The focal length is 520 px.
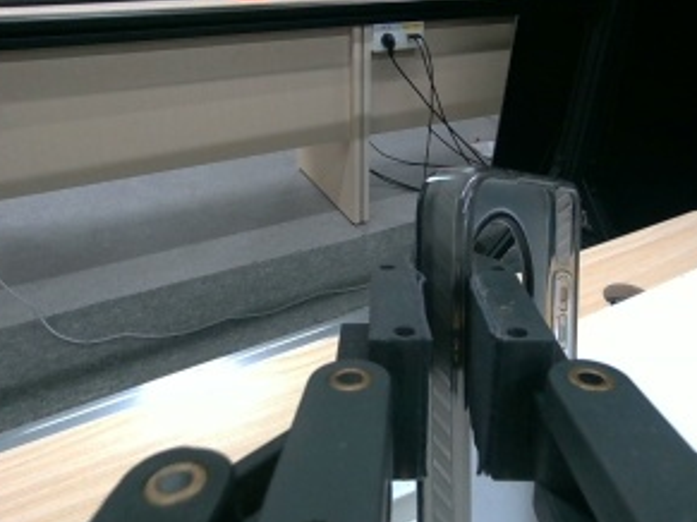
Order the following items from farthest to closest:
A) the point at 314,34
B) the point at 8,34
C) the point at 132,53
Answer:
the point at 314,34, the point at 132,53, the point at 8,34

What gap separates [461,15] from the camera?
1.172m

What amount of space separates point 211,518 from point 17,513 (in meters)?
0.365

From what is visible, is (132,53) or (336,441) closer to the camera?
(336,441)

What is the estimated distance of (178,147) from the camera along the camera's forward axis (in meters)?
1.495

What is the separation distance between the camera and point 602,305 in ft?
1.563

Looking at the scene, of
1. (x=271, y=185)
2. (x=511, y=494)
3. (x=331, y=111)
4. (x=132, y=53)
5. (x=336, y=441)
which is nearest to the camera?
(x=336, y=441)

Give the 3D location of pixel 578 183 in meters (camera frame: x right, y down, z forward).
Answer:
(0.657, -0.223, 1.429)

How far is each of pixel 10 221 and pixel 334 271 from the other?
4.055 feet

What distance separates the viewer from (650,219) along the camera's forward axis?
129.0 cm

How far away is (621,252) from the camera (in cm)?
54.8

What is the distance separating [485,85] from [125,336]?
1.359 m

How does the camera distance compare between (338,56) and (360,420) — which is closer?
(360,420)

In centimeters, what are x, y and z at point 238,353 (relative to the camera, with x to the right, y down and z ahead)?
(-27.8, 23.6, 136.2)

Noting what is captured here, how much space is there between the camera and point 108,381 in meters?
1.310

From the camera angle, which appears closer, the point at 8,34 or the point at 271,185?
the point at 8,34

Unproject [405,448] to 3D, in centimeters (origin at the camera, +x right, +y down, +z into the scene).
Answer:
(0.9, 3.0, 8.2)

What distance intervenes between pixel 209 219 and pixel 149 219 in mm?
219

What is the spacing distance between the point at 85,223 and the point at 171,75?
814 mm

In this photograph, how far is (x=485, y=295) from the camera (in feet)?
0.296

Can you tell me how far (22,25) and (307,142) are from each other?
33.54 inches

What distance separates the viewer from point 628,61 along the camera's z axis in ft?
4.046

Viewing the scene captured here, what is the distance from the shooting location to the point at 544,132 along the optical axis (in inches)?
57.42
